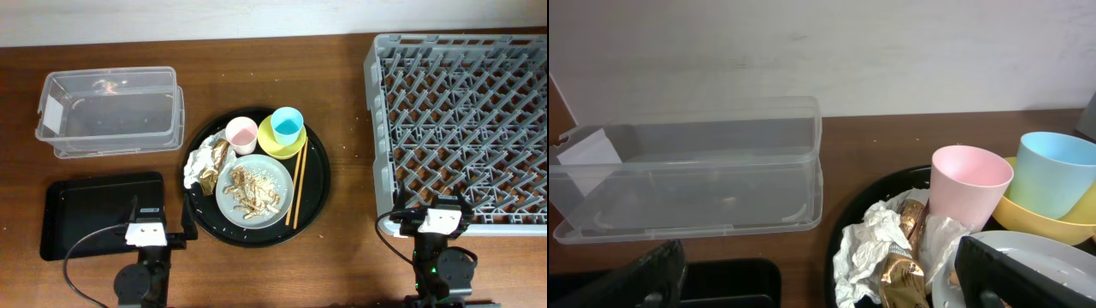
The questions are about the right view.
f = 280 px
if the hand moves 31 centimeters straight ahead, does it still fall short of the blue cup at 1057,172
no
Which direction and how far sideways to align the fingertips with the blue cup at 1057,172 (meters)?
Approximately 0.246 meters right.
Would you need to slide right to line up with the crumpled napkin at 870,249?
yes
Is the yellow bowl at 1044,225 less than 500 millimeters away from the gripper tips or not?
yes
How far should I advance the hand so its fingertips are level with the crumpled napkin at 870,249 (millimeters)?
129 millimeters in the pointing direction.
